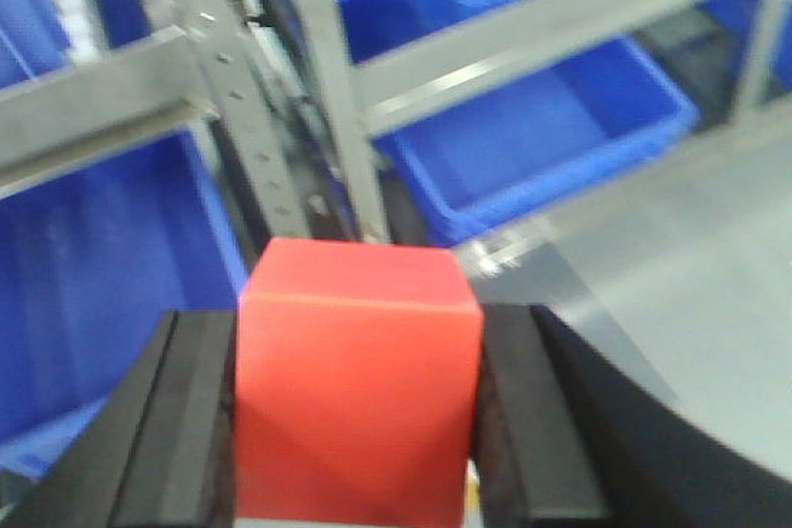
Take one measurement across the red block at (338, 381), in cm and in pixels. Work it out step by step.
Real size ≈ 3.3 cm
Edges: (236, 375), (475, 391)
Size in pixels = sqrt((475 - 236)^2 + (391 - 375)^2) = 240 px
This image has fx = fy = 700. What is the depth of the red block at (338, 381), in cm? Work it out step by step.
Distance = focal length * real size / size in pixels = 700 * 3.3 / 240 = 9.6 cm
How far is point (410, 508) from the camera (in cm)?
10.3
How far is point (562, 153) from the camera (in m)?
1.131
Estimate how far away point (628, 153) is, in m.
1.028
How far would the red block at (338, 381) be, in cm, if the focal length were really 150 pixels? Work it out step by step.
Distance = focal length * real size / size in pixels = 150 * 3.3 / 240 = 2.1 cm
